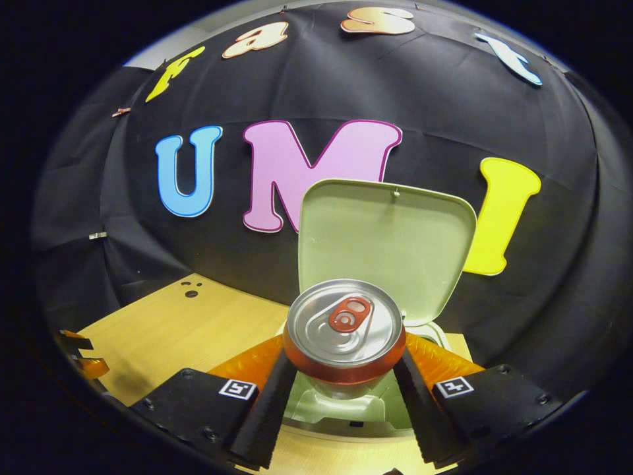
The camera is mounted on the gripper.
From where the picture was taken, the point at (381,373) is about 7 centimetres away.
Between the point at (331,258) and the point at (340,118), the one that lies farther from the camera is the point at (340,118).
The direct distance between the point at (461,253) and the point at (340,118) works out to 35 centimetres.
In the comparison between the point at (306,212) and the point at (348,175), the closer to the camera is the point at (306,212).
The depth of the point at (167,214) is 64 centimetres.
